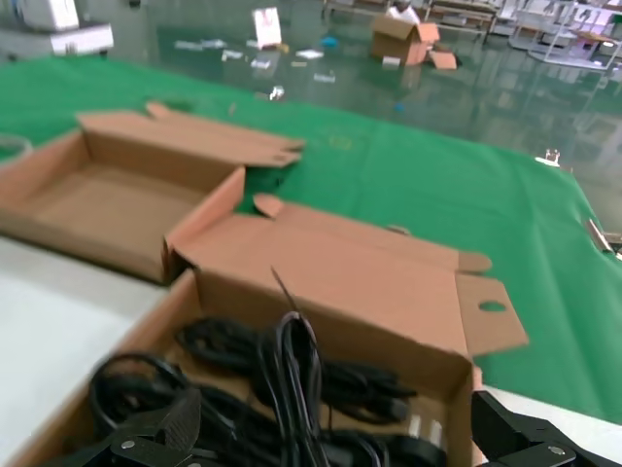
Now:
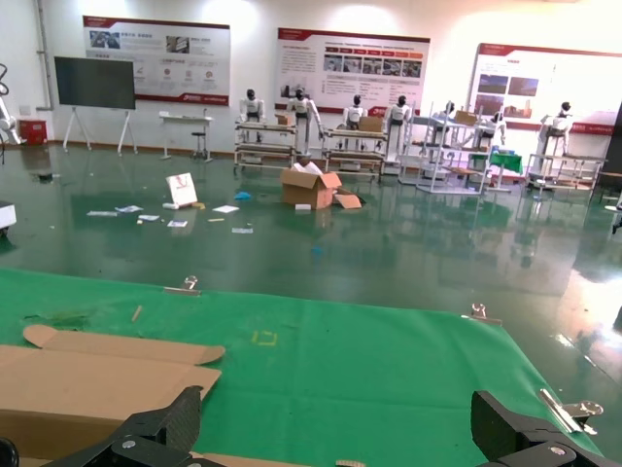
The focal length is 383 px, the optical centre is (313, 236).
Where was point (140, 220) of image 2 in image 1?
[224, 56]
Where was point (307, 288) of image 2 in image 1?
hidden
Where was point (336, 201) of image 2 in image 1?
[429, 59]
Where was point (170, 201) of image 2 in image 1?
[254, 39]
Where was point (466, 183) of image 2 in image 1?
[592, 55]
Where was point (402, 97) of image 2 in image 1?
out of view
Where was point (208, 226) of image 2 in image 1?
[290, 70]
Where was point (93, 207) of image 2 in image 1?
[180, 38]
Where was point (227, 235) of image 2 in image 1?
[309, 82]
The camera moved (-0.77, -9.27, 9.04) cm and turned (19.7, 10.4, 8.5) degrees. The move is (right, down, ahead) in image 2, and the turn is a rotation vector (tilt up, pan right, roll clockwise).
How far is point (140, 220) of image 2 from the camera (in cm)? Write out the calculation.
Same point in image 1: (224, 56)
Lens distortion: small
With the camera's turn undone = (224, 56) rotated by (-19.7, -10.4, -8.5) degrees = (142, 212)
Shift in y = 212 - 220 = -8 px, too small to triangulate
Depth by eye: about 369.2 cm
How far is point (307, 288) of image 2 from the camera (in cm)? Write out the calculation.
Same point in image 1: hidden, so can't triangulate
Depth by eye: about 270.7 cm
